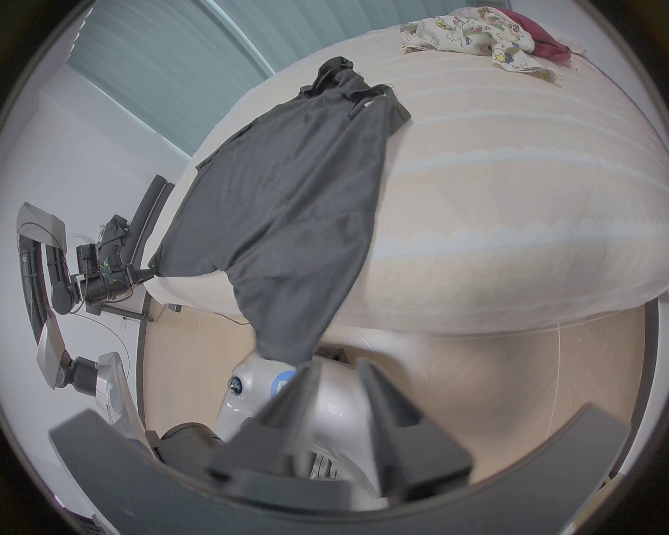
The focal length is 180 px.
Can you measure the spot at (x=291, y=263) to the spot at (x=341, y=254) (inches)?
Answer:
1.9 inches
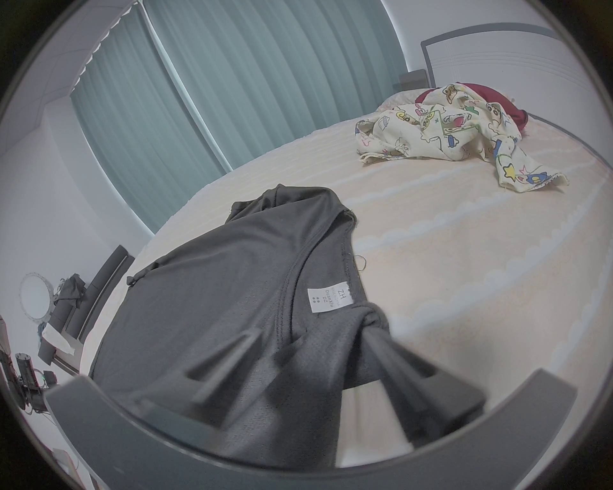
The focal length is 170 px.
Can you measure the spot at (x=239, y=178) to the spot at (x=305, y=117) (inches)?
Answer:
36.1 inches
